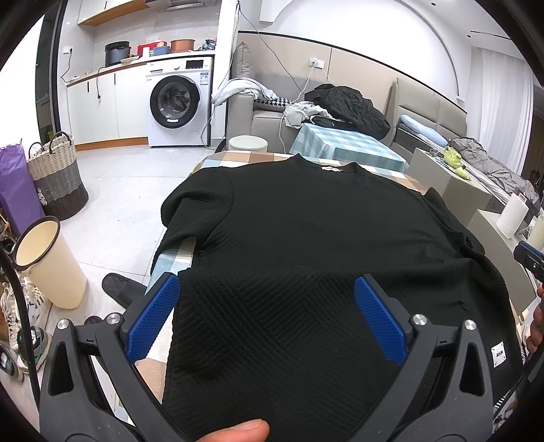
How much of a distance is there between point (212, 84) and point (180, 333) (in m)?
2.06

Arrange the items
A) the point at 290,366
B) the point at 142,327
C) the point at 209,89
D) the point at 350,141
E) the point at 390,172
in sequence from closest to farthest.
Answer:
the point at 142,327, the point at 290,366, the point at 390,172, the point at 350,141, the point at 209,89

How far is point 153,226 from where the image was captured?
1.05m

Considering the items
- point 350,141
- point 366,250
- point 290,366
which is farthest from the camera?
point 350,141

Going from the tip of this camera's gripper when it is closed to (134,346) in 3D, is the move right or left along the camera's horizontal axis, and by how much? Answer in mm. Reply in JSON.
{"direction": "left", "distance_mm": 50}

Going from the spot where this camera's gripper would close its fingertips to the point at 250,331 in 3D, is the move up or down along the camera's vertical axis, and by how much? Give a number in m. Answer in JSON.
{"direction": "down", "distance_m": 0.088}

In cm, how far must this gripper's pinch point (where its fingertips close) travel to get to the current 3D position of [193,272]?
10.7

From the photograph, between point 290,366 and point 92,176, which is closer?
point 290,366

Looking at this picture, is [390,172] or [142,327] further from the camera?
[390,172]

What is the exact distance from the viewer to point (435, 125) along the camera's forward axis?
96.76 inches

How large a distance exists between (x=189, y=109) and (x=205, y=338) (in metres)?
1.96

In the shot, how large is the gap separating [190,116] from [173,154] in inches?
15.75

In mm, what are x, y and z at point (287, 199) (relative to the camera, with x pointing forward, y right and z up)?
(415, 42, 26)

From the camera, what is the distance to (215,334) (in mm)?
181

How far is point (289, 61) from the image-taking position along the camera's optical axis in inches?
81.52

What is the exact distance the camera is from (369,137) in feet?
5.43

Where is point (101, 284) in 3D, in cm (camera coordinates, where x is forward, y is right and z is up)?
(69.8, -75.6, -33.0)

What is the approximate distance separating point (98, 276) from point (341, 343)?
41.11 inches

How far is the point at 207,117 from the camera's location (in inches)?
71.55

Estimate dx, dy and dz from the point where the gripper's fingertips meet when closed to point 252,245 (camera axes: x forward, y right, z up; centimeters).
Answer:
(17.6, -2.0, -1.3)

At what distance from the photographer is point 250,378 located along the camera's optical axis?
0.526 feet

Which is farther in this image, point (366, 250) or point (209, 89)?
point (209, 89)

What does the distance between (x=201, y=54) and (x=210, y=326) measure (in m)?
2.13

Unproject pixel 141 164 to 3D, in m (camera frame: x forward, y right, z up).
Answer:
(1.596, -1.105, 0.425)

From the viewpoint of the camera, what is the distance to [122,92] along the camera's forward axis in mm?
1530

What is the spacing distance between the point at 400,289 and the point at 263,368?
0.22m

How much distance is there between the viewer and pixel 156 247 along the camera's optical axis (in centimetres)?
93.2
